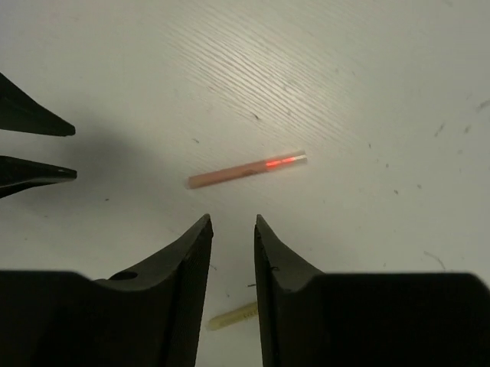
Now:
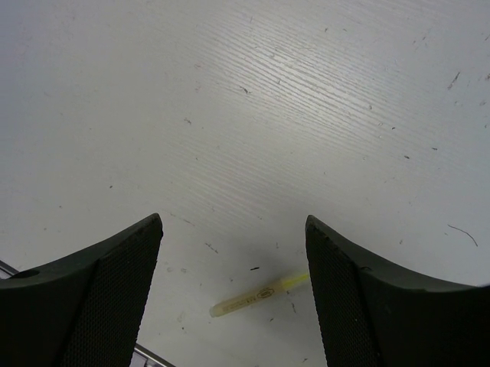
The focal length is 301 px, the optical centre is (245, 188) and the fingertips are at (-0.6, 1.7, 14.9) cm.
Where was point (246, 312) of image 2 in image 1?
[241, 326]
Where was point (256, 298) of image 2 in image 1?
[253, 313]
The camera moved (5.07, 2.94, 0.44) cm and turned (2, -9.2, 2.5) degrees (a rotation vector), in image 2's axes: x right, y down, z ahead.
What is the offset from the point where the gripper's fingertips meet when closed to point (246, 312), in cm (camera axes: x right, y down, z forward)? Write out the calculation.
In image 1: (241, 326)
Lens distortion: small
With the camera's turn undone = (241, 326) rotated by (-2, 9.2, -2.5) degrees = (296, 340)
Disparity in x = 296 - 246 = 50 px
Pixels from centre = 296 - 245 = 51 px
Depth = (focal length * move right - pixels from centre * move ahead) / disparity = (301 * 5.07 - 51 * 0.44) / 50 = (1526.07 - 22.44) / 50 = 1503.63 / 50 = 30.1 cm
Right of the camera: about 0.2 cm
Down from the camera: about 12.6 cm
From the fingertips = (right, down, depth) - fingertips = (0.2, 12.6, 30.1) - (-0.6, 1.7, 14.9) = (0.8, 10.9, 15.2) cm
Between the fingers? no
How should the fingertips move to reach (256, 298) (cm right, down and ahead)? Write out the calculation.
In image 1: (253, 313)
Lens distortion: small
With the camera's turn undone = (253, 313) rotated by (-2, 9.2, -2.5) degrees = (308, 326)
Disparity in x = 308 - 256 = 52 px
Pixels from centre = 308 - 245 = 63 px
Depth = (focal length * move right - pixels from centre * move ahead) / disparity = (301 * 5.07 - 63 * 0.44) / 52 = (1526.07 - 27.72) / 52 = 1498.35 / 52 = 28.8 cm
Right of the camera = (x - centre x) * depth / focal length = (256 - 245) * 28.8 / 301 = 1.1 cm
Down from the camera = (y - centre y) * depth / focal length = (298 - 188) * 28.8 / 301 = 10.5 cm
From the fingertips = (right, down, depth) - fingertips = (1.1, 10.5, 28.8) - (-0.6, 1.7, 14.9) = (1.7, 8.8, 13.9) cm
Between the fingers? no
